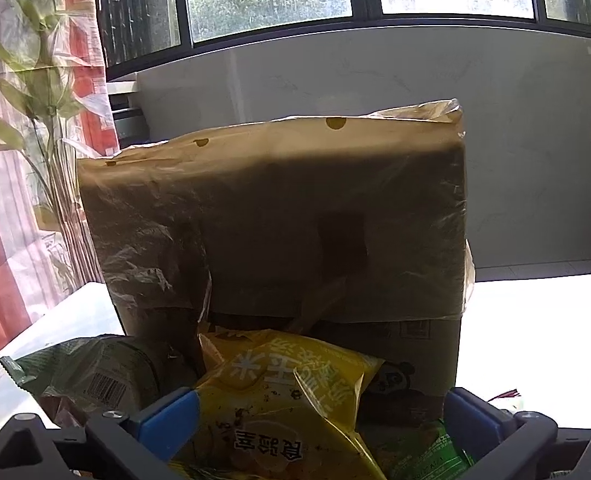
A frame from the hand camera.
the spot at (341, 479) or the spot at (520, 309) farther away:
spot at (520, 309)
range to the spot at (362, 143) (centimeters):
22
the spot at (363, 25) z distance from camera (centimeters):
144
